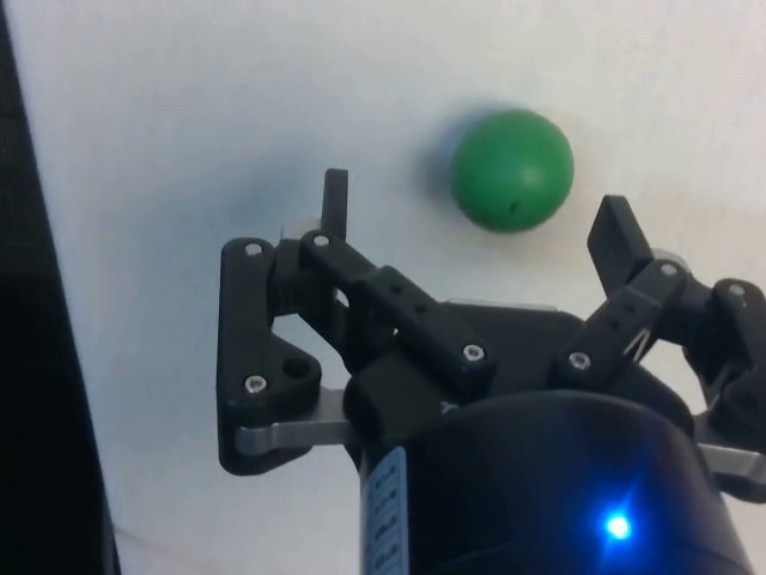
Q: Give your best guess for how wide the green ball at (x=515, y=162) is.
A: Approx. 0.042 meters.
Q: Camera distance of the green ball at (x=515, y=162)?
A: Approx. 0.246 meters.
